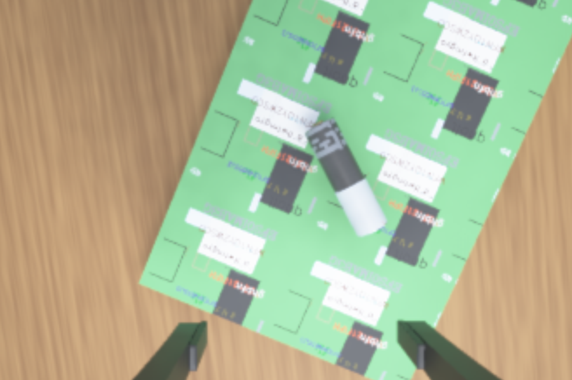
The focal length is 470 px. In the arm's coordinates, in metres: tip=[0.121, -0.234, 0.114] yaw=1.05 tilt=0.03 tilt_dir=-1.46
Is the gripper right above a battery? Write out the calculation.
Battery: at (346, 176)
Spot straight below the gripper: (297, 291)
Gap right in the image ≈ 0.019 m
Gap up in the image ≈ 0.052 m
Image right, in the arm's axes = (cos(yaw), sin(yaw)) = (cos(1.05), sin(1.05)) = (0.498, 0.867)
Image up, in the arm's axes = (-sin(yaw), cos(yaw)) = (-0.867, 0.498)
Move = gap right · image right + gap up · image up = 0.019 · (0.498, 0.867) + 0.052 · (-0.867, 0.498) = (-0.036, 0.042) m
New position = tip + move = (0.121, -0.234) + (-0.036, 0.042) = (0.085, -0.192) m
Length of the move = √((-0.036)² + 0.042²) = 0.055 m
Lined up (within 0.02 m)? 0.055 ≥ 0.02, so no
